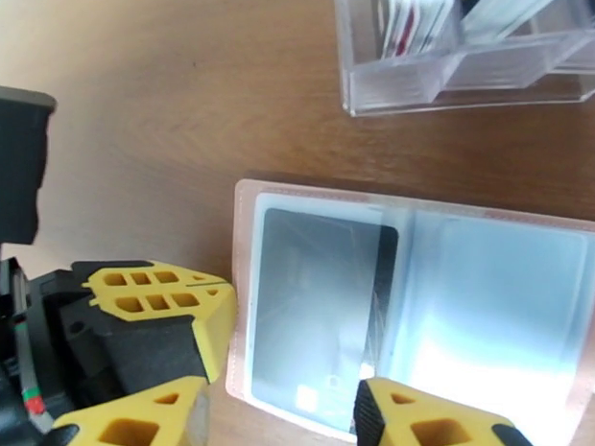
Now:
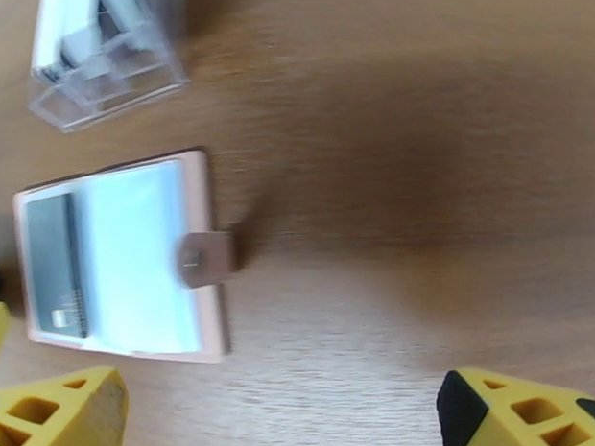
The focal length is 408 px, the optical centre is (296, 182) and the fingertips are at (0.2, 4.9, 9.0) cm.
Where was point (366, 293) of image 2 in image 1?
out of view
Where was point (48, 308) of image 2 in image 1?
[282, 376]
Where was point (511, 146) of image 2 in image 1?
out of view
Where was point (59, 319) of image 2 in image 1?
[305, 399]
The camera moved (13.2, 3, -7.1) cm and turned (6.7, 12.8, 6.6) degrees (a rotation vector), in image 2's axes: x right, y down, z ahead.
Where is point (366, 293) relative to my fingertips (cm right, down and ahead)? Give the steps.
Match in image 1: out of view, so can't triangulate
Depth ≈ 17.3 cm
Right of the camera ≈ 3.1 cm
Down from the camera ≈ 4.9 cm
From the fingertips = (right, down, depth) - fingertips = (3.1, 4.9, 17.3) - (0.2, 4.9, 9.0) = (2.9, 0.0, 8.3) cm
Between the fingers? no
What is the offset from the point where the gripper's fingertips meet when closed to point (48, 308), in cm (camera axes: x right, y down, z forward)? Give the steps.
Match in image 1: (282, 376)
Lens distortion: too large to triangulate
Depth ≈ 21.7 cm
Right of the camera ≈ -16.2 cm
Down from the camera ≈ 8.2 cm
From the fingertips = (right, down, depth) - fingertips = (-16.2, 8.2, 21.7) - (0.2, 4.9, 9.0) = (-16.4, 3.3, 12.7) cm
Between the fingers? no
